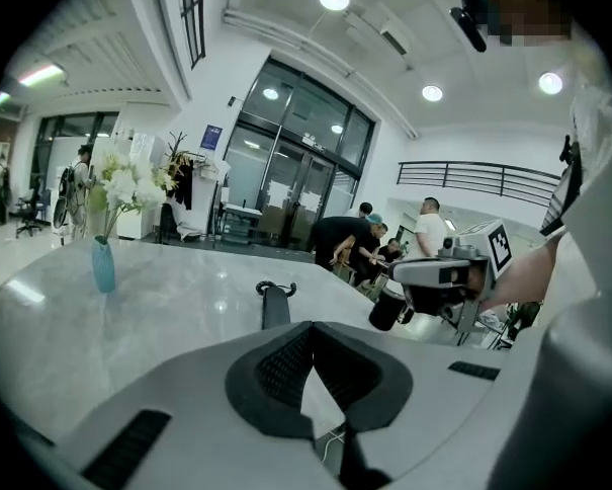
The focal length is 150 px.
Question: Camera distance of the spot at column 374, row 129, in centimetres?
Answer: ~347.4cm.

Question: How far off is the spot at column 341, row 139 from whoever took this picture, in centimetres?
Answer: ~330.6cm.

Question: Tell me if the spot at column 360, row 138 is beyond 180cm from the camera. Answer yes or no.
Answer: Yes.

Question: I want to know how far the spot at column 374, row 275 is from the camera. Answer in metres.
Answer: ~2.371m.

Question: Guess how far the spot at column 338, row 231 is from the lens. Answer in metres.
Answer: ~1.696m.

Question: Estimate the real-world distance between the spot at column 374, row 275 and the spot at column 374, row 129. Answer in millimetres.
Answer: ~4007mm.

